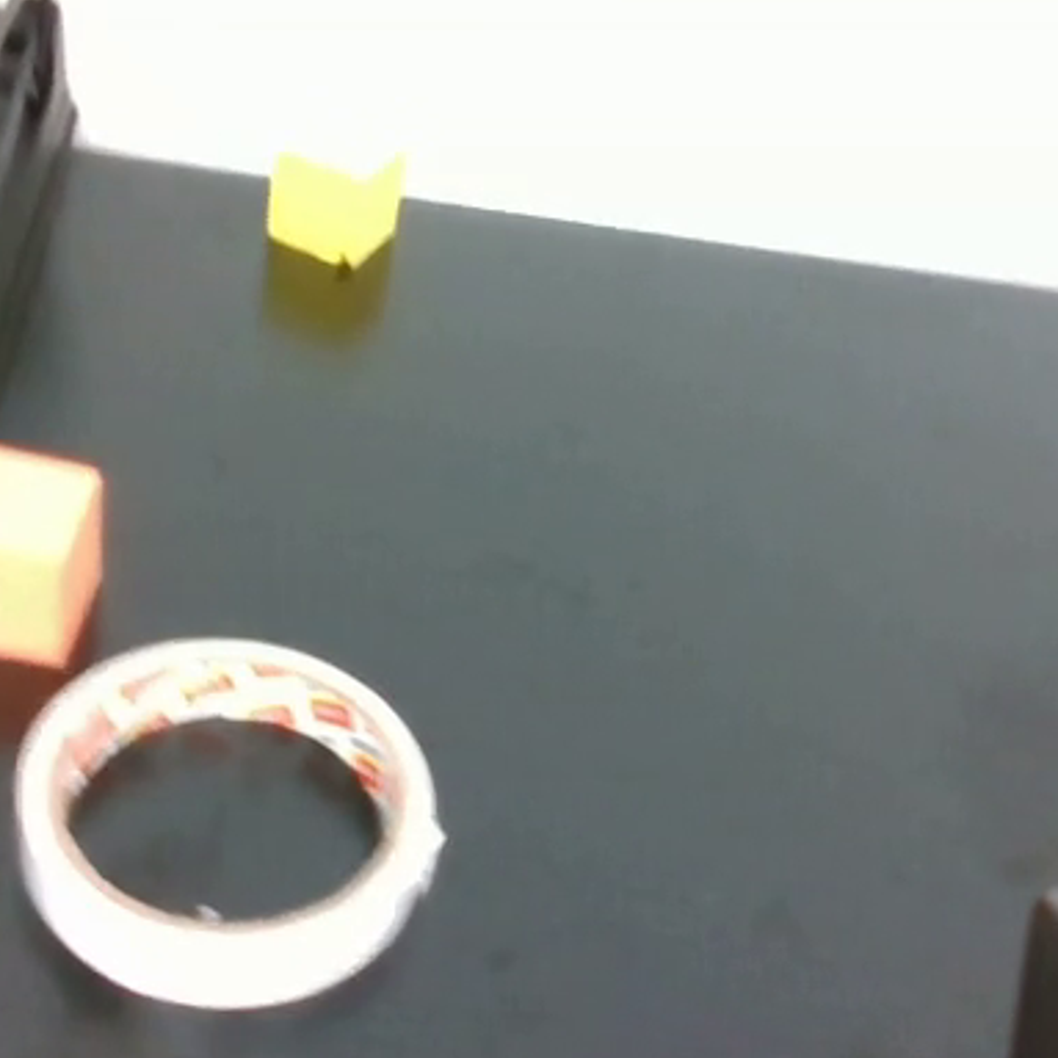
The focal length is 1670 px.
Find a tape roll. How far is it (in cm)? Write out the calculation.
Location: (172, 957)
Edge pixels: (17, 824), (437, 824)
Size in the image = 437 - 17 = 420 px
Physical size ≈ 9.1 cm
Depth = focal length × physical size / size in the image = 1670 × 9.1 / 420 = 36.2 cm
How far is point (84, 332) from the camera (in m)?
0.528
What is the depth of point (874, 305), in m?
0.629
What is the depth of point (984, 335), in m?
0.626
